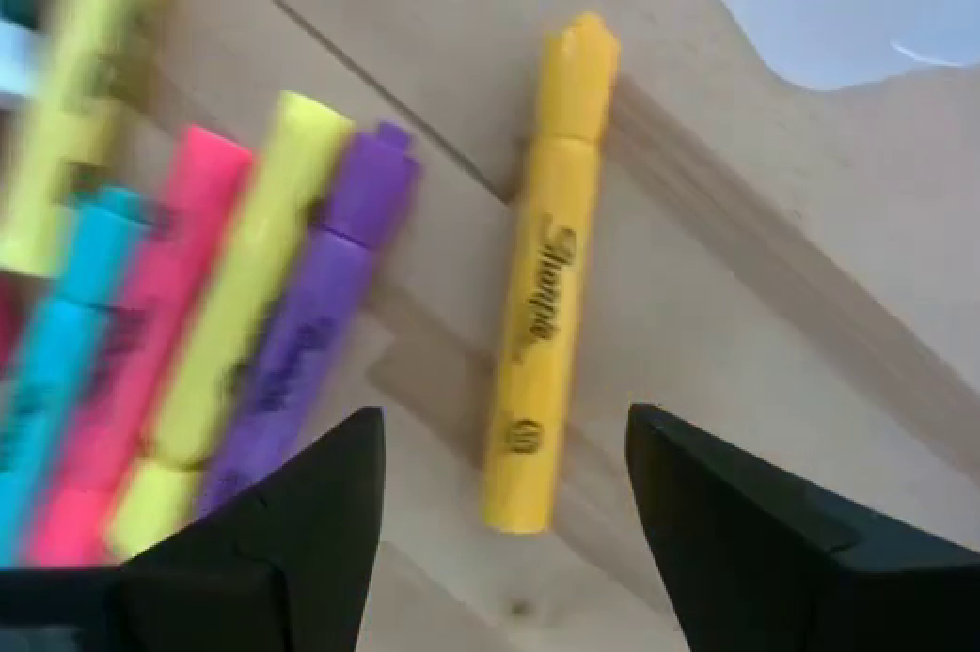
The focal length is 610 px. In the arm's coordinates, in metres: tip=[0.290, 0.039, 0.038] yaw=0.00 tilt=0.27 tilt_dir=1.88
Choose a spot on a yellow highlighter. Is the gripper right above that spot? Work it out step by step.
Yellow highlighter: pixel (527, 419)
Where the gripper would land: (516, 399)
Gap right in the image ≈ 0.003 m
Gap up in the image ≈ -0.004 m
Image right, in the arm's axes = (cos(yaw), sin(yaw)) = (cos(0.00), sin(0.00)) = (1.000, 0.000)
Image up, in the arm's axes = (-sin(yaw), cos(yaw)) = (0.000, 1.000)
Move = gap right * image right + gap up * image up = 0.003 * (1.000, 0.000) + (-0.004) * (0.000, 1.000) = (0.003, -0.004) m
New position = tip + move = (0.290, 0.039) + (0.003, -0.004) = (0.293, 0.035) m
Distance to move = sqrt(0.003^2 + (-0.004)^2) = 0.005 m
Lined up (within 0.02 m)? 0.005 < 0.02, so yes
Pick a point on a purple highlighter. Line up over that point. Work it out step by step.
Purple highlighter: pixel (377, 170)
Where the gripper would land: (516, 399)
Gap right in the image ≈ -0.032 m
Gap up in the image ≈ 0.053 m
Image right, in the arm's axes = (cos(yaw), sin(yaw)) = (cos(0.00), sin(0.00)) = (1.000, 0.000)
Image up, in the arm's axes = (-sin(yaw), cos(yaw)) = (0.000, 1.000)
Move = gap right * image right + gap up * image up = -0.032 * (1.000, 0.000) + 0.053 * (0.000, 1.000) = (-0.032, 0.053) m
New position = tip + move = (0.290, 0.039) + (-0.032, 0.053) = (0.258, 0.092) m
Distance to move = sqrt((-0.032)^2 + 0.053^2) = 0.062 m
Lined up before the move (within 0.02 m)? 0.062 >= 0.02, so no
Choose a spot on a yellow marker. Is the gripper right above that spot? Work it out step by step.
Yellow marker: pixel (309, 130)
Where the gripper would land: (516, 399)
Gap right in the image ≈ -0.047 m
Gap up in the image ≈ 0.062 m
Image right, in the arm's axes = (cos(yaw), sin(yaw)) = (cos(0.00), sin(0.00)) = (1.000, 0.000)
Image up, in the arm's axes = (-sin(yaw), cos(yaw)) = (0.000, 1.000)
Move = gap right * image right + gap up * image up = -0.047 * (1.000, 0.000) + 0.062 * (0.000, 1.000) = (-0.047, 0.062) m
New position = tip + move = (0.290, 0.039) + (-0.047, 0.062) = (0.243, 0.101) m
Distance to move = sqrt((-0.047)^2 + 0.062^2) = 0.078 m
Lined up (within 0.02 m)? 0.078 >= 0.02, so no
